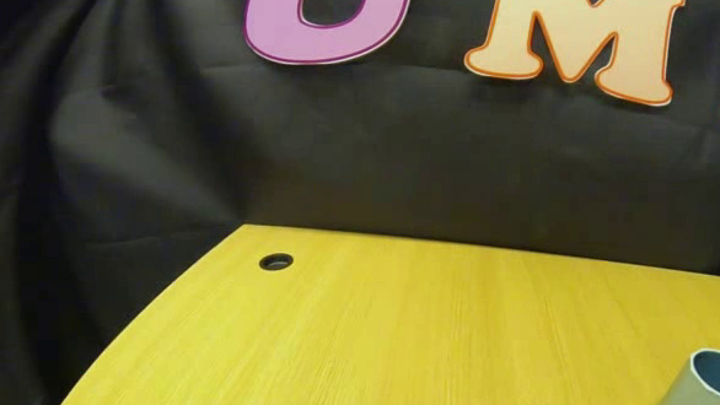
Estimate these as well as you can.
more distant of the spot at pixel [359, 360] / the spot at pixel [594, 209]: The spot at pixel [594, 209].
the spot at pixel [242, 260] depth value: 591 mm.
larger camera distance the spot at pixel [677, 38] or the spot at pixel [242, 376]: The spot at pixel [677, 38].
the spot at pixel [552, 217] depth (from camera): 587 mm.
